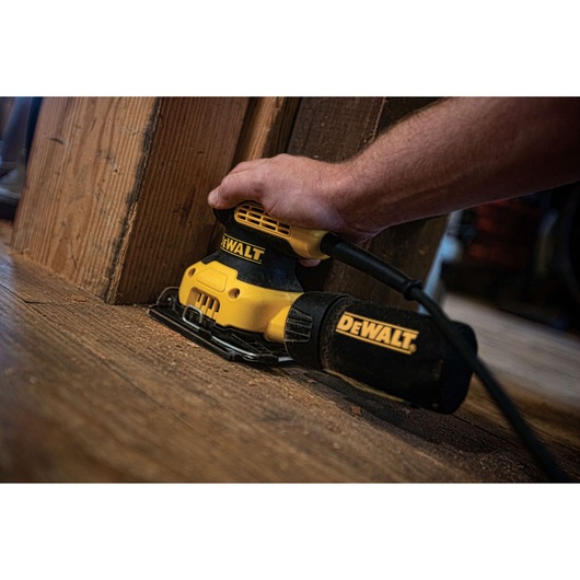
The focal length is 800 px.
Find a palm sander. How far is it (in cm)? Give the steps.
Location: (312, 324)
Opposite edges: (187, 268), (470, 373)
Apparent size = √((470 - 187)² + (373 - 268)²) = 302 px
Actual size ≈ 24.0 cm
Distance = focal length · actual size / apparent size = 800 · 24.0 / 302 = 63.6 cm
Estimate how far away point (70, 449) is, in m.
0.453
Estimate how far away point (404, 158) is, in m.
0.590
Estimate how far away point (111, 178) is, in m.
0.733
